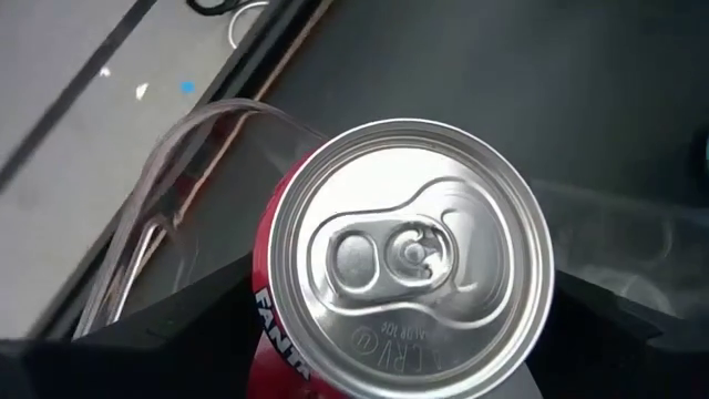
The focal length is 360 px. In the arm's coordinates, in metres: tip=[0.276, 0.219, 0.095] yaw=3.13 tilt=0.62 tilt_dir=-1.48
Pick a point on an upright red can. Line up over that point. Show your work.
Upright red can: pixel (404, 266)
Where the gripper would land: (390, 266)
Offset right in the image ~ 0.002 m
Offset up in the image ~ -0.004 m
Image right, in the arm's axes = (cos(yaw), sin(yaw)) = (cos(3.13), sin(3.13)) = (-1.000, 0.012)
Image up, in the arm's axes = (-sin(yaw), cos(yaw)) = (-0.012, -1.000)
Move = offset right * image right + offset up * image up = 0.002 * (-1.000, 0.012) + (-0.004) * (-0.012, -1.000) = (-0.002, 0.004) m
Target = tip + move = (0.276, 0.219) + (-0.002, 0.004) = (0.274, 0.223) m
Length of the move = sqrt((-0.002)**2 + 0.004**2) = 0.004 m
Lined up to begin with (within 0.02 m)? 0.004 < 0.02, so yes
